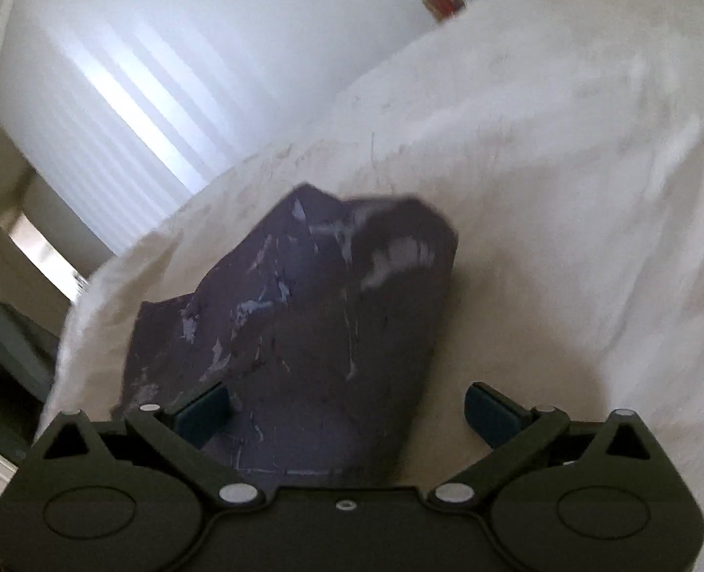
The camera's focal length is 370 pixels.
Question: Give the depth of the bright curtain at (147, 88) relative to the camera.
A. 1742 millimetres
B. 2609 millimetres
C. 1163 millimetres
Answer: C

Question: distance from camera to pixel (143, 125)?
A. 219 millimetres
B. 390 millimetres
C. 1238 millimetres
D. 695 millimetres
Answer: C

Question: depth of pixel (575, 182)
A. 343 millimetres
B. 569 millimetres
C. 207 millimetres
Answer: C

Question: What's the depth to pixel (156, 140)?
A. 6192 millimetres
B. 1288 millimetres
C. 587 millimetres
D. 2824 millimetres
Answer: B

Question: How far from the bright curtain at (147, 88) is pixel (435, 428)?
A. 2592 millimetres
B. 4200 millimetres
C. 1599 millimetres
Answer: C

